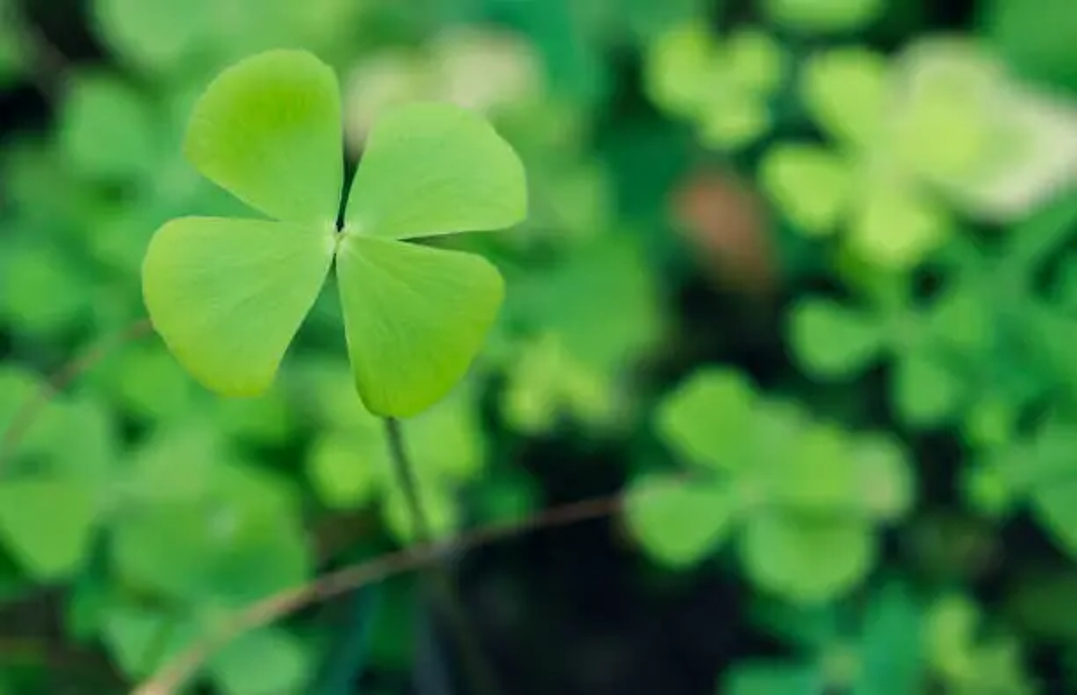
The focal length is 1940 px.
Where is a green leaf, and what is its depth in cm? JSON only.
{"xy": [212, 551], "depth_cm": 18.5}
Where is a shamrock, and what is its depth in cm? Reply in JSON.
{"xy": [305, 240], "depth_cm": 14.4}
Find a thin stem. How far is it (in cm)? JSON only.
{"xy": [407, 479], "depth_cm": 15.8}
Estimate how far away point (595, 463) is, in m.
0.221
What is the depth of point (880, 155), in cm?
20.5
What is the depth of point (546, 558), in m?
0.220
